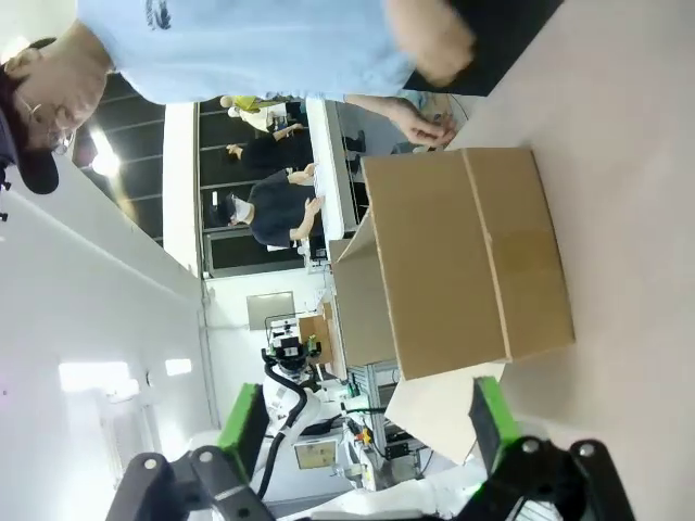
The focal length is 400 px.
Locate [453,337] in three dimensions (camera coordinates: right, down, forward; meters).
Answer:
(0.120, 0.069, 0.407)

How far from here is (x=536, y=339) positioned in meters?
0.414

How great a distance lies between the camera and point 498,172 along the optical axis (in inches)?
17.41

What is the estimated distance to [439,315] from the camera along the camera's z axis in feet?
1.344

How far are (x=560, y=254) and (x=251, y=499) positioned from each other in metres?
0.464

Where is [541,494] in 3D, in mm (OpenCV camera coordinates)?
(51, 57, 81)

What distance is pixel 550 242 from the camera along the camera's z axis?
0.433 m

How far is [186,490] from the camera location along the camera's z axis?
90 millimetres

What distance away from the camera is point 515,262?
42.4cm

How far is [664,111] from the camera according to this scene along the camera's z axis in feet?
0.790

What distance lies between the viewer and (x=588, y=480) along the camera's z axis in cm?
7.3

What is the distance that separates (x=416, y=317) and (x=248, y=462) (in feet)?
1.031

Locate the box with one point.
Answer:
(467, 261)

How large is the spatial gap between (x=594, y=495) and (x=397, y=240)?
36.4 centimetres
